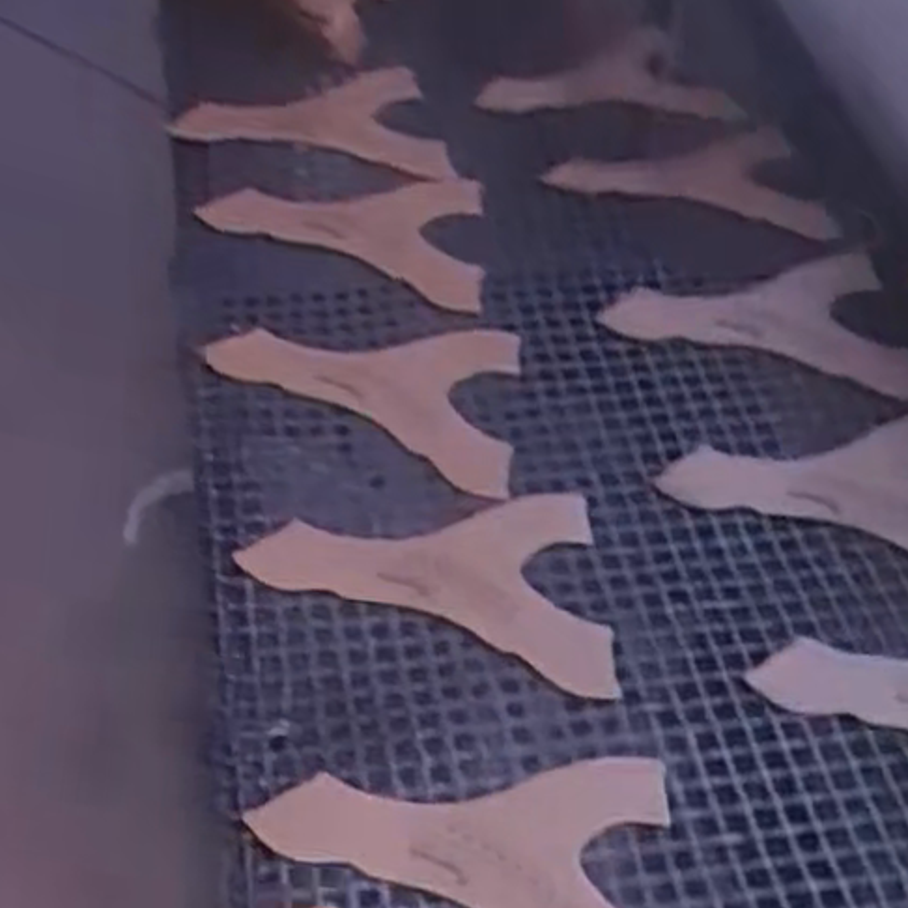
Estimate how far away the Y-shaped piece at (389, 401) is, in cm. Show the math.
Opposite edges: (203, 360), (521, 362)
True size ≈ 22.8 cm
Apparent size = √((521 - 203)² + (362 - 360)²) = 318 px
Focal length ≈ 1330 px
Depth = focal length × true size / apparent size = 1330 × 22.8 / 318 = 95.4 cm
